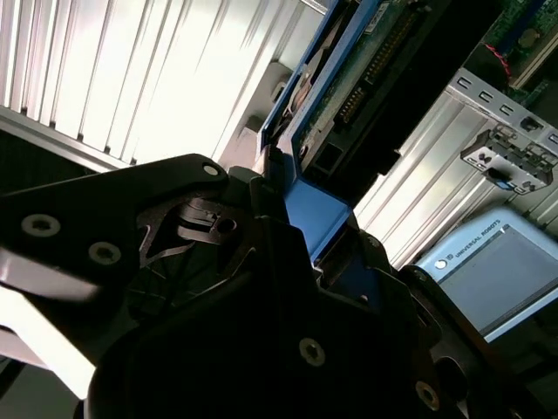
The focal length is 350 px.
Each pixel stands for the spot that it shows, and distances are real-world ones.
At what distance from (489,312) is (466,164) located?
0.923 feet

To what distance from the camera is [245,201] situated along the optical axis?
113 millimetres

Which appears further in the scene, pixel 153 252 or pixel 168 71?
pixel 168 71

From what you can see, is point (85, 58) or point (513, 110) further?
point (85, 58)

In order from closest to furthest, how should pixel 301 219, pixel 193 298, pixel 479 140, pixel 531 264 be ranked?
pixel 193 298 < pixel 301 219 < pixel 479 140 < pixel 531 264

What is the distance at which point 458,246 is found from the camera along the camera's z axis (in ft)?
1.677

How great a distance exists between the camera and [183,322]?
0.217 ft

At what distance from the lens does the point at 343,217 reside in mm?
129

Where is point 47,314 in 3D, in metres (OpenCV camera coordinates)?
(-0.042, 0.020, 0.063)

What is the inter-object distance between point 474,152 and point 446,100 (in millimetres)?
131

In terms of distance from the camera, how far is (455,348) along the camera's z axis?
10.3cm

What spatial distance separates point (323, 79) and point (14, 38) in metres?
0.462

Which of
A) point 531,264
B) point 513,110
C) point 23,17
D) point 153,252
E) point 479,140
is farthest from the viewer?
point 531,264

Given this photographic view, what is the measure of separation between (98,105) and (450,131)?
0.473 metres

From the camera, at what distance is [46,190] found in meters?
0.073

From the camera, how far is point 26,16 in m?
0.409

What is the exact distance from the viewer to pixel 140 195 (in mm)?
85

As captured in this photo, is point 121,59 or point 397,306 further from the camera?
point 121,59

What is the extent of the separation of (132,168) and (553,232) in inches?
25.22

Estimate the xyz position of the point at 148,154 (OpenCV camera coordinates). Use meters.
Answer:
(-0.186, -0.076, 0.494)

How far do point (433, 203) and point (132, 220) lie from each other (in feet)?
1.679

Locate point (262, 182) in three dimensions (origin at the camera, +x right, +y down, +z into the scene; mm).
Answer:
(-5, -9, 119)

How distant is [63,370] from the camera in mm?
67
